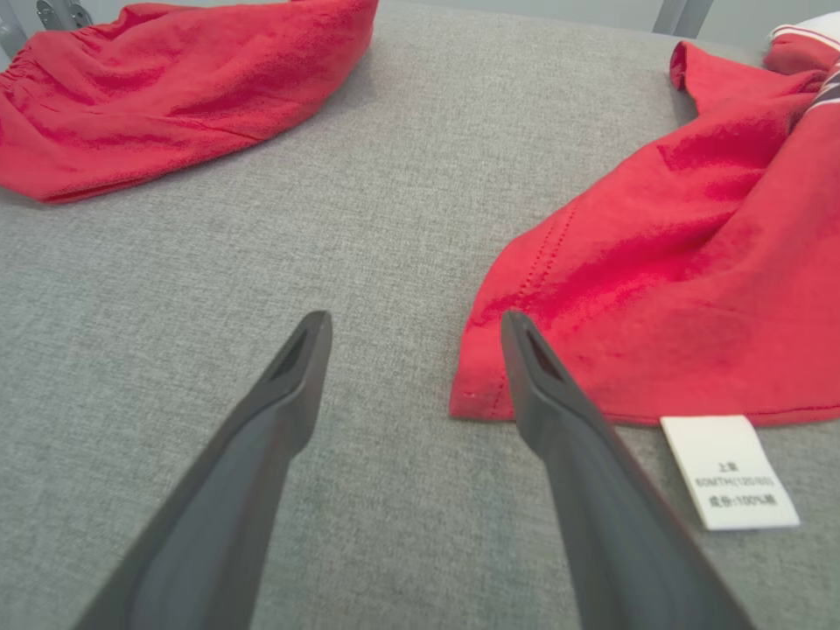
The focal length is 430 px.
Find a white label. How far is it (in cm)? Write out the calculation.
Position in the image: (728, 473)
Edges: (706, 416), (754, 529)
Size in the image = √((754 − 706)² + (529 − 416)²) = 123 px
Physical size ≈ 3.2 cm
Depth = focal length × physical size / size in the image = 430 × 3.2 / 123 = 11.2 cm
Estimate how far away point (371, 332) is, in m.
0.148
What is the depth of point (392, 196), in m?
0.185
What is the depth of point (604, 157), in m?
0.201
